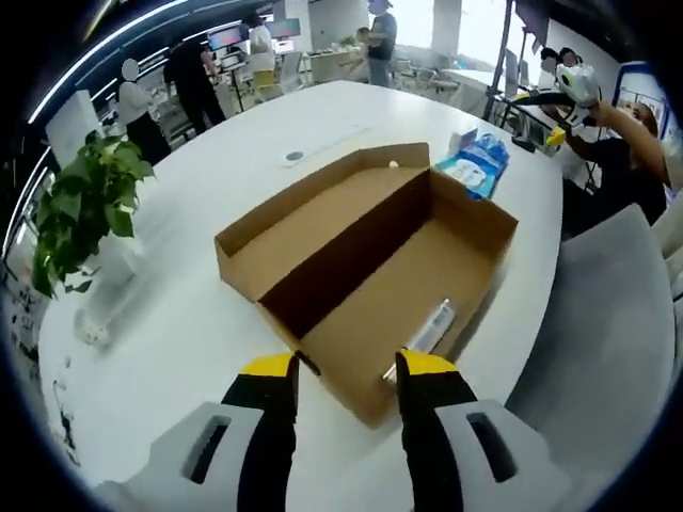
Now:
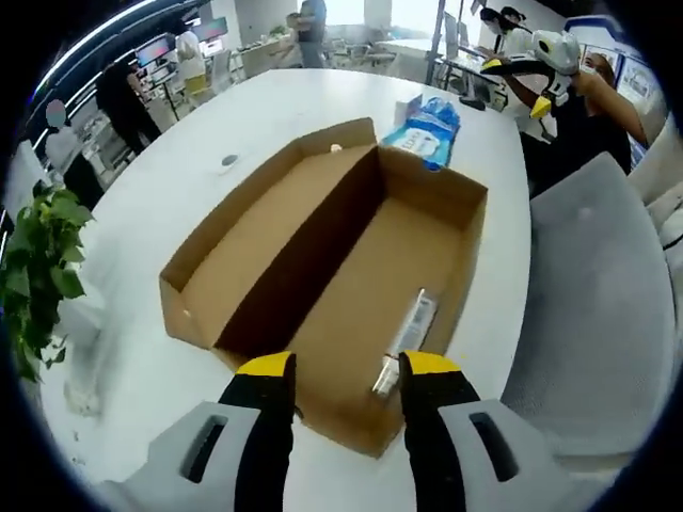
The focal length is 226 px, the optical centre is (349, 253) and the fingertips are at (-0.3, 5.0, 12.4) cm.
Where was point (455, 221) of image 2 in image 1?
[486, 246]
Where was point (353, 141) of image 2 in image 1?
[409, 161]
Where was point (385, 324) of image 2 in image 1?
[408, 323]
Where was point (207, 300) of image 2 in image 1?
[255, 267]
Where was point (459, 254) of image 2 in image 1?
[484, 275]
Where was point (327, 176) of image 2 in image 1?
[381, 188]
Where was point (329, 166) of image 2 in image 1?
[384, 180]
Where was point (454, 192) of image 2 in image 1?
[490, 221]
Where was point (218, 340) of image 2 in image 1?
[261, 298]
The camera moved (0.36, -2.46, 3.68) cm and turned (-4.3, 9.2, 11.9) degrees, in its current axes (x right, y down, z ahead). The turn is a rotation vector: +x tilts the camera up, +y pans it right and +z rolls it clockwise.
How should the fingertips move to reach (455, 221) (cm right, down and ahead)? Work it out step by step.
In image 1: (486, 246)
Lens distortion: too large to triangulate
Depth by eye ≈ 29.3 cm
Right of the camera ≈ 15.1 cm
Down from the camera ≈ -4.6 cm
Offset = (right, down, depth) - fingertips = (15.1, -4.6, 29.3) - (-0.3, 5.0, 12.4) = (15.4, -9.6, 16.9) cm
Would closing now pinch that exact spot? no
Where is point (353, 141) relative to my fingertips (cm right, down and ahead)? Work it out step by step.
In image 1: (409, 161)
Lens distortion: small
With the camera's turn undone = (409, 161) rotated by (4.3, -9.2, -11.9) degrees = (351, 136)
Parallax in y = 136 - 141 = -5 px, too small to triangulate
Depth by eye ≈ 28.7 cm
Right of the camera ≈ 0.7 cm
Down from the camera ≈ -15.7 cm
Offset = (right, down, depth) - fingertips = (0.7, -15.7, 28.7) - (-0.3, 5.0, 12.4) = (1.0, -20.7, 16.3) cm
Would closing now pinch that exact spot? no
